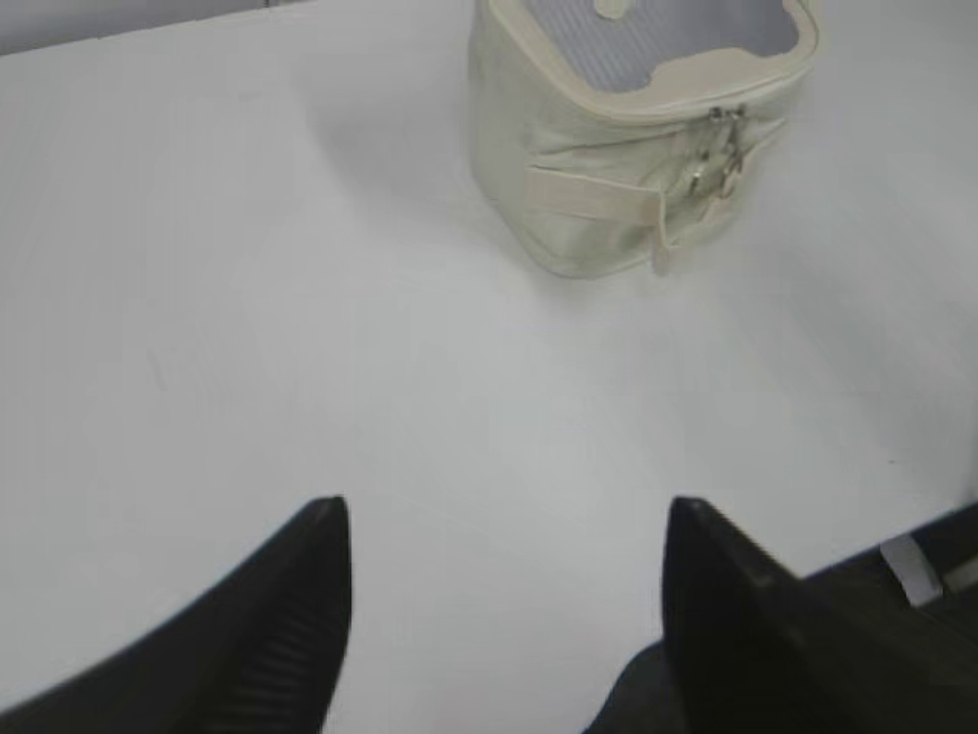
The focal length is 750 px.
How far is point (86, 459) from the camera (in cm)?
42.0
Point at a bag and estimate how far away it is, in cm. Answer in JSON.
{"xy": [582, 198], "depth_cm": 43.0}
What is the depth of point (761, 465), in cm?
43.3
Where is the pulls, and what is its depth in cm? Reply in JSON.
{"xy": [734, 135], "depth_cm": 41.7}
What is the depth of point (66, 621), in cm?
37.5
